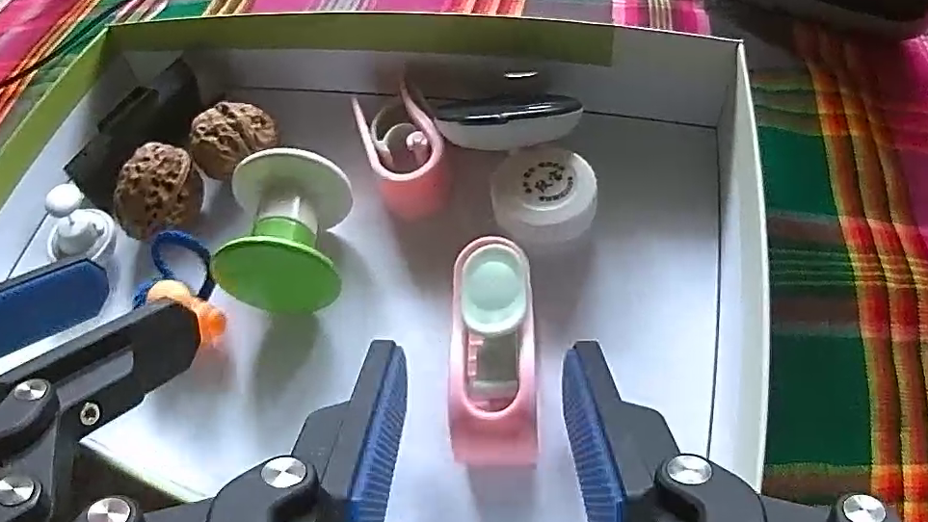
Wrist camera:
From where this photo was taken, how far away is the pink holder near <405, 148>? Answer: 17 cm
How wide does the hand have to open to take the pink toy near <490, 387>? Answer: 2 cm
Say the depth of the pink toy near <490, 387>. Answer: 12 cm
